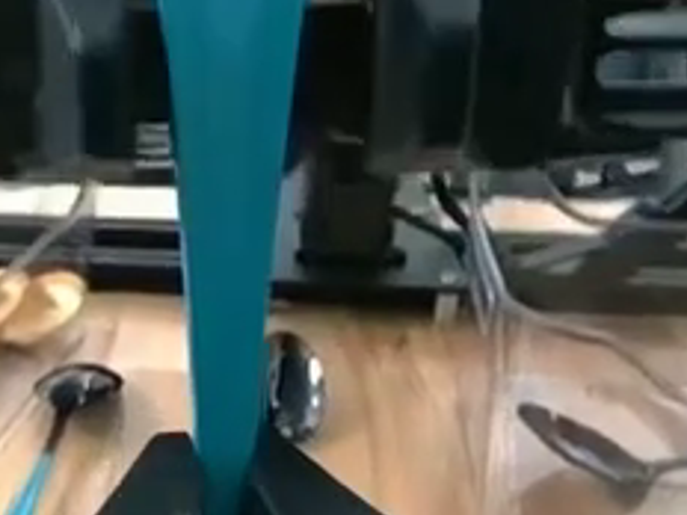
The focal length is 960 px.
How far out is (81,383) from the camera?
449 mm

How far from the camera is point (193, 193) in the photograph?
9.1cm

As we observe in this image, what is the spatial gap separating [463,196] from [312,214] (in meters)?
0.10

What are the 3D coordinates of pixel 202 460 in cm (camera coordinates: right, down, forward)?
(-1.4, 2.0, 9.3)

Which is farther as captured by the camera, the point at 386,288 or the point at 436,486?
the point at 386,288

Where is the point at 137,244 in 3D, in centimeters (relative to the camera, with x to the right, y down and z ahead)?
(-13.3, -0.9, 60.9)

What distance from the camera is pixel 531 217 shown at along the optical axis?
0.63 metres

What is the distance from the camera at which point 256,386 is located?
93 mm

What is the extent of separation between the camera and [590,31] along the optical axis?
0.18 meters

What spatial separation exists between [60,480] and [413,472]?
0.509 feet

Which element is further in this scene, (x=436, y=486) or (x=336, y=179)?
(x=336, y=179)

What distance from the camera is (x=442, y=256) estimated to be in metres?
0.60

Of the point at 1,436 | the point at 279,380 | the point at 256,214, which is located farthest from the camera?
the point at 279,380

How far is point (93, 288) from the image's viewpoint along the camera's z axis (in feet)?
1.87

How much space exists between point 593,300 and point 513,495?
19.7 centimetres

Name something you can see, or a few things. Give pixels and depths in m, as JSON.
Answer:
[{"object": "teal-handled utensil", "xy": [214, 134], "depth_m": 0.091}]

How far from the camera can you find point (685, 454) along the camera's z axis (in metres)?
0.47

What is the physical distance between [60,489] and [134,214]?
0.28 metres
